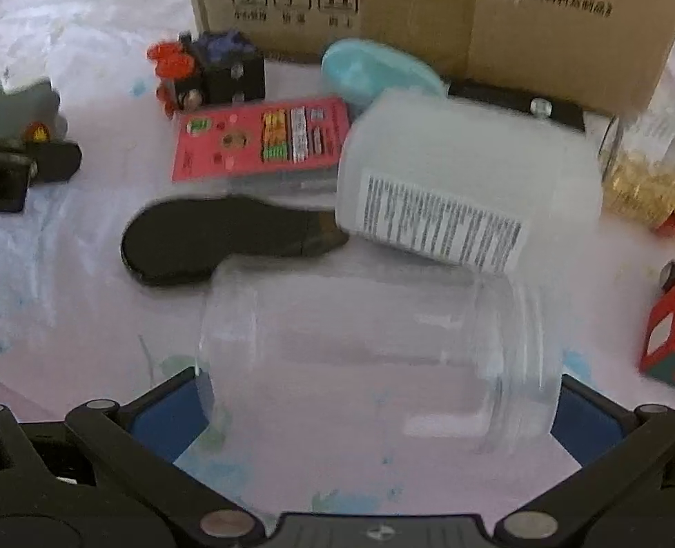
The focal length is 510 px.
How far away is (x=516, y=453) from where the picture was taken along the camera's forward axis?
0.15m

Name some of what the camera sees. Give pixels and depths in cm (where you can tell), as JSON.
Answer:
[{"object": "pink card pack", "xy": [263, 139], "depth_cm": 21.5}, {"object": "floral tablecloth", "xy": [53, 321], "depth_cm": 17.9}, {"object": "clear plastic jar", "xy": [377, 342]}, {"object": "frosted white bottle", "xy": [460, 190], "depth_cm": 15.0}]

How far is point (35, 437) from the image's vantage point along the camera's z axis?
7.8 cm

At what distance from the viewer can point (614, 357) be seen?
6.43 inches

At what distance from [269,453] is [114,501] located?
96 mm

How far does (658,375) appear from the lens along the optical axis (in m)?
0.15

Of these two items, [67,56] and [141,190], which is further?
[67,56]

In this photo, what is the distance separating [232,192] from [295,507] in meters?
0.13

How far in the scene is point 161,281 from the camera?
0.18m

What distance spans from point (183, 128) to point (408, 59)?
11.0cm

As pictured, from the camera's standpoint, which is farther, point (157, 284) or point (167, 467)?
point (157, 284)

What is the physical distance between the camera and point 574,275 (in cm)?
18.3

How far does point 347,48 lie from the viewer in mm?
213

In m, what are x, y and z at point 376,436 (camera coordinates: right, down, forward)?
(0.011, 0.050, 0.153)

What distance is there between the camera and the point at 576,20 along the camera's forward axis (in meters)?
0.19

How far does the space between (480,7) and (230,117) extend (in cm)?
12.6

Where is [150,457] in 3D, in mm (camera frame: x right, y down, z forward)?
(-30, 29, 73)

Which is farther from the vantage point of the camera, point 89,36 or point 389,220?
point 89,36
